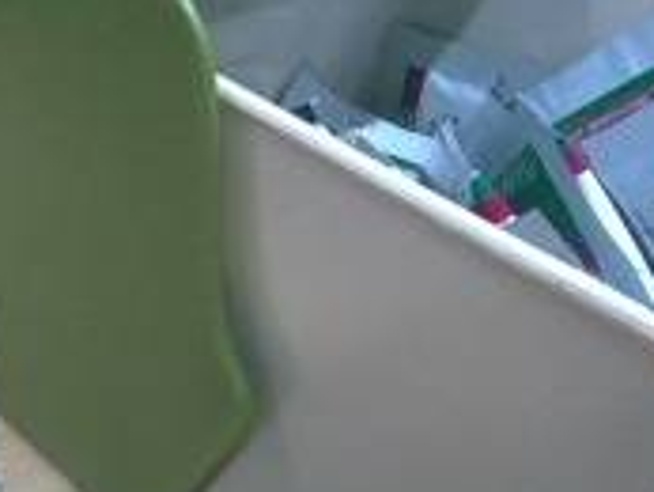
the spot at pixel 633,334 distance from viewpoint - 7.7 cm
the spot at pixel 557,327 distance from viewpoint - 8.1 cm
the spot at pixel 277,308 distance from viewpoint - 11.3 cm
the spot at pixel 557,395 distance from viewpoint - 8.4 cm
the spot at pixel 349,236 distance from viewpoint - 9.2 cm
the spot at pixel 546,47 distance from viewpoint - 21.8 cm
